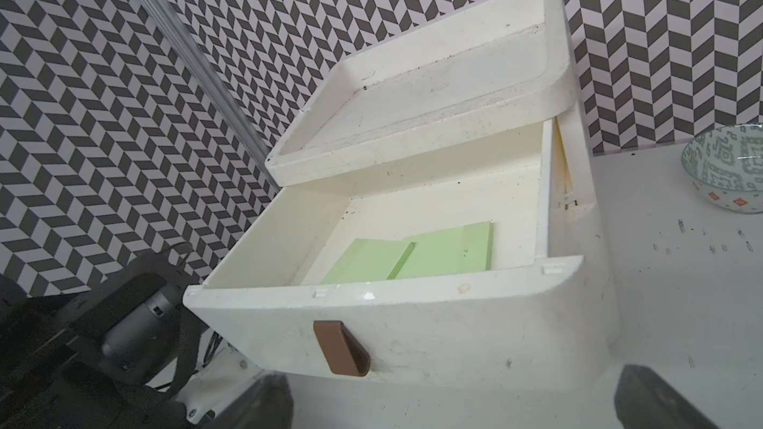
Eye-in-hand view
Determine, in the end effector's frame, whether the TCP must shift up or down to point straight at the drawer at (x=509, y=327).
down
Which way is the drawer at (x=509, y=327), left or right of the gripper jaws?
right
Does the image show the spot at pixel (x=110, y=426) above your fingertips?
no
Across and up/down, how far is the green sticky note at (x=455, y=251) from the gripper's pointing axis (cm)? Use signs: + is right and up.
+1.8, -7.8
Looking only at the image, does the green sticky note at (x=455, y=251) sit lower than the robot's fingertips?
no
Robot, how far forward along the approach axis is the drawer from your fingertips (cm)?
5.3
